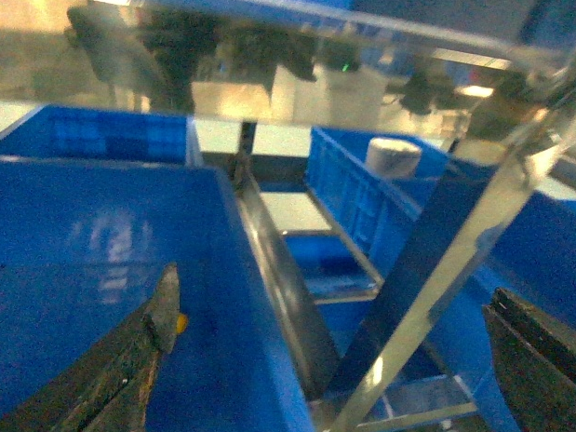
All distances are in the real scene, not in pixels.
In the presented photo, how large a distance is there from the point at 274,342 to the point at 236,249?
5.13 inches

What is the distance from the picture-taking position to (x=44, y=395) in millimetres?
64

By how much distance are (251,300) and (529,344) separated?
27.1 cm

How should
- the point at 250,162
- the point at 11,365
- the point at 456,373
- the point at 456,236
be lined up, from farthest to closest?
the point at 250,162 > the point at 456,373 > the point at 11,365 > the point at 456,236

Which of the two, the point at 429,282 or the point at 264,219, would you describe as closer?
the point at 429,282

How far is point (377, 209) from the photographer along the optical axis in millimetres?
704

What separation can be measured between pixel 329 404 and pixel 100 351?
0.403m

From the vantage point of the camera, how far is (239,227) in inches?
17.35

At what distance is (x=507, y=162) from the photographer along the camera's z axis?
0.676 feet

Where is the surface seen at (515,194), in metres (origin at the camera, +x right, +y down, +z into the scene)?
(0.136, -0.013, 0.222)

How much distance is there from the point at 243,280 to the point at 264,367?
101mm

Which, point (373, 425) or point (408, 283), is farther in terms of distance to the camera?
point (373, 425)

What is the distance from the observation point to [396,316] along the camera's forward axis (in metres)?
0.297

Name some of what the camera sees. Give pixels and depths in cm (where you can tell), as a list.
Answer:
- yellow block [182, 322]
- slanted steel bar [455, 261]: 25.4 cm

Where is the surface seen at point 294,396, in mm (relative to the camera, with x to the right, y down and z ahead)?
(4, 126, 259)

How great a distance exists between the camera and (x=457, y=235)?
0.778ft

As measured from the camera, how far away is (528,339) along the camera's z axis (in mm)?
86

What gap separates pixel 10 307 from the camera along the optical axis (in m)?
0.496
